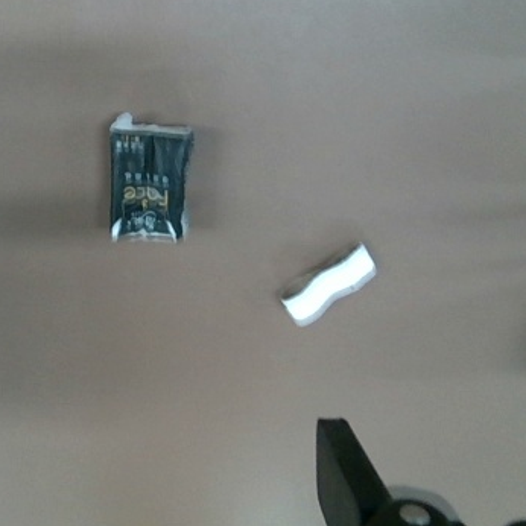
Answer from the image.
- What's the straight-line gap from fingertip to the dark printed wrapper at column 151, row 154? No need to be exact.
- ~23 centimeters
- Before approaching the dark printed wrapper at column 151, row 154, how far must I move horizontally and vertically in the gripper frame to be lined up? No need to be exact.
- 1 centimeter to the left / 7 centimeters up
